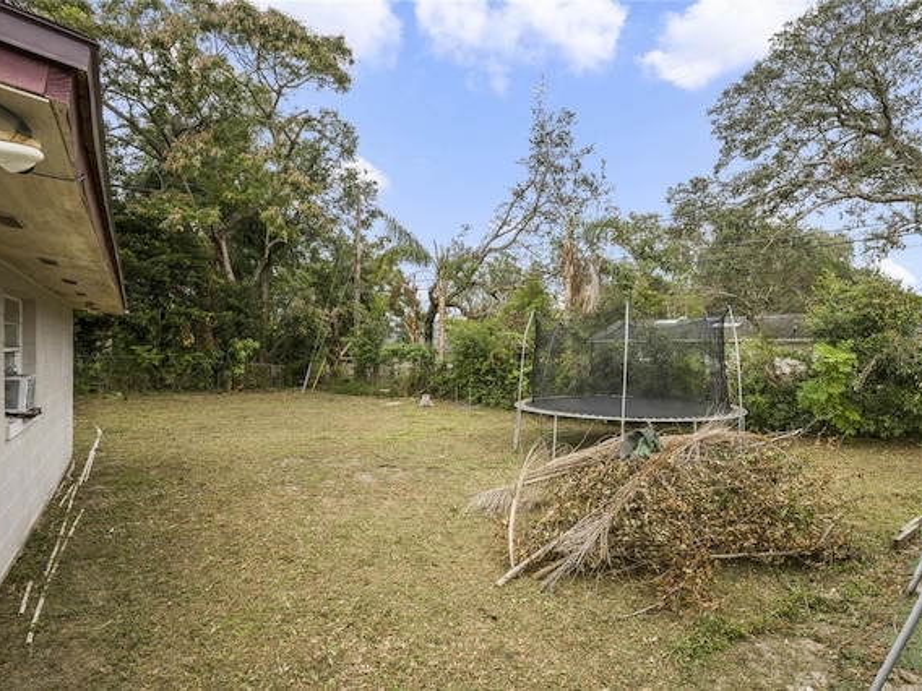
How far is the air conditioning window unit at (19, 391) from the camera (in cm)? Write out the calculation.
Edges: (19, 374), (19, 413)
Physical span ≈ 23.6 cm
Span in the image = 413 - 374 = 39 px
Focal length ≈ 520 px
Distance from the camera = focal length × physical span / span in the image = 520 × 23.6 / 39 = 314.7 cm
